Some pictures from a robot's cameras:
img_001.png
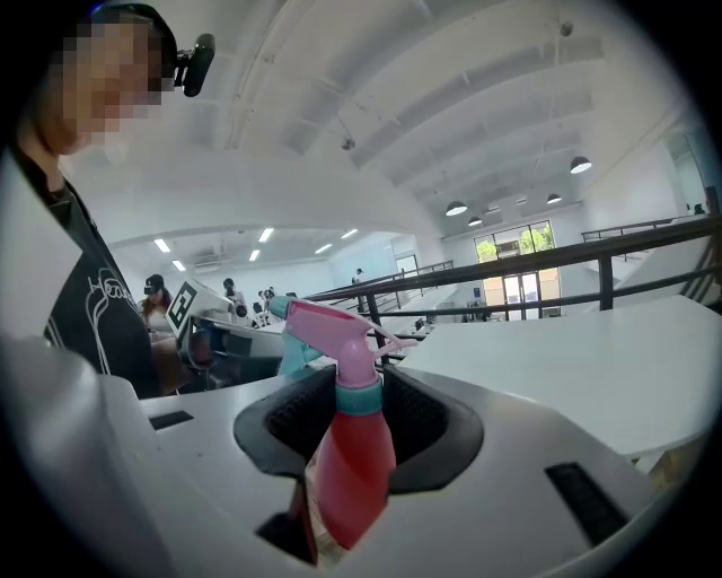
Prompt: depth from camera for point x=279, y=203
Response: 2.68 m.

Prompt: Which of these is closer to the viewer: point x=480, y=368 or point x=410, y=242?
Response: Point x=480, y=368.

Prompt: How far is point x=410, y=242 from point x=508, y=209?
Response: 4.04 m.

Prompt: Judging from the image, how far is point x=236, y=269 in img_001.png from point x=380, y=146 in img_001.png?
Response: 6.49 m.

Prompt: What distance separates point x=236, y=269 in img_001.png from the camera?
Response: 5.87 m.

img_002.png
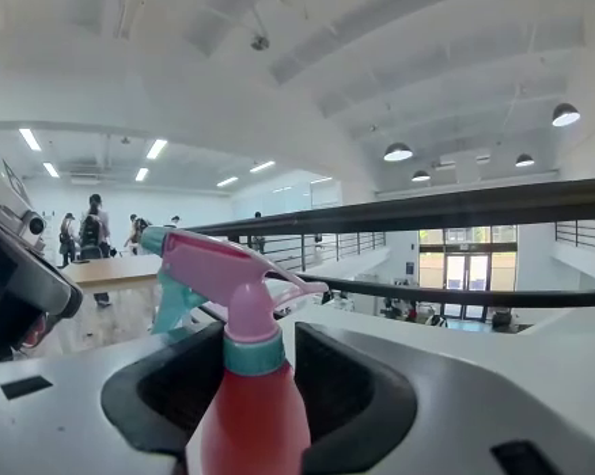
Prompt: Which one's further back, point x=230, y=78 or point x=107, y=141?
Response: Point x=107, y=141.

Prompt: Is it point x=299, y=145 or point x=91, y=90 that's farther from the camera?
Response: Point x=299, y=145.

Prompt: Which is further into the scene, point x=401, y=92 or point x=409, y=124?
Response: Point x=409, y=124.

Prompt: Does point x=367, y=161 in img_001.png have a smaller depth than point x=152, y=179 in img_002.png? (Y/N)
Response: Y.

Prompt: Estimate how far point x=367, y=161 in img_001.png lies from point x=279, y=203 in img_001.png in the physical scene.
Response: 2.46 m.

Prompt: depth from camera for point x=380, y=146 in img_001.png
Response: 3.21 m.

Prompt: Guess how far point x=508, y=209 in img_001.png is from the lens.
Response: 4.86 m.

